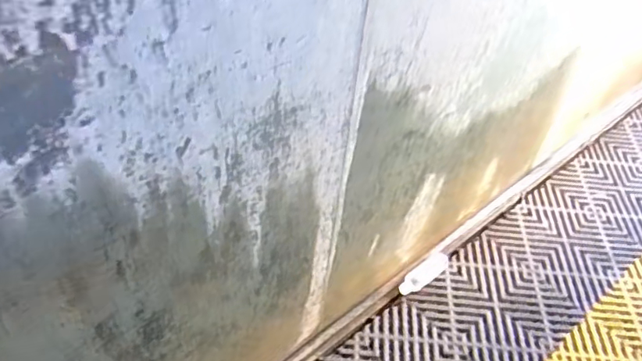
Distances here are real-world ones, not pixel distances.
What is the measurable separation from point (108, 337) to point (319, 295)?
564mm

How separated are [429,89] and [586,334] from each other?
3.017 feet

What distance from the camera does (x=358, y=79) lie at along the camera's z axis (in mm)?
907

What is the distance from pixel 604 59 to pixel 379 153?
4.784 ft

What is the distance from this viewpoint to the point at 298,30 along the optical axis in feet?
2.421

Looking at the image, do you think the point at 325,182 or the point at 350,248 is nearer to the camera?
the point at 325,182

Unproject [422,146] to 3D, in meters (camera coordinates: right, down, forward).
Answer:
(0.223, -0.074, 1.213)

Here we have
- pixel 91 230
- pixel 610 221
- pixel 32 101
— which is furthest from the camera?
pixel 610 221

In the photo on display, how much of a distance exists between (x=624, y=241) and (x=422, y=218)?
77.9 centimetres

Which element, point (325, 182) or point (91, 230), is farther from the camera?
point (325, 182)

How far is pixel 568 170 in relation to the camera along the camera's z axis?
1.955 metres

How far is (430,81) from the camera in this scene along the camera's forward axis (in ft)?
3.499

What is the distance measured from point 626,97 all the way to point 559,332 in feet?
3.753

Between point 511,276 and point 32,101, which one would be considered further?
point 511,276

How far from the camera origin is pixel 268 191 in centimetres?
91.3

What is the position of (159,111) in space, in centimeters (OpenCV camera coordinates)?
(-19.2, -8.2, 65.8)

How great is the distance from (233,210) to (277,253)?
215 millimetres

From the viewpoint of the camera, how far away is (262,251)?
1012 millimetres

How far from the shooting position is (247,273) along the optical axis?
1018 millimetres

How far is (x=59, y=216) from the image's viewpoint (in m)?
0.647

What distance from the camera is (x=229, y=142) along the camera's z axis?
30.52 inches

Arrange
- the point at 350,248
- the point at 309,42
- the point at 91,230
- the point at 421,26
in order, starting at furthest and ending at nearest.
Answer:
1. the point at 350,248
2. the point at 421,26
3. the point at 309,42
4. the point at 91,230

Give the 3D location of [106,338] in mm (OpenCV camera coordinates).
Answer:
(-326, 241, 842)
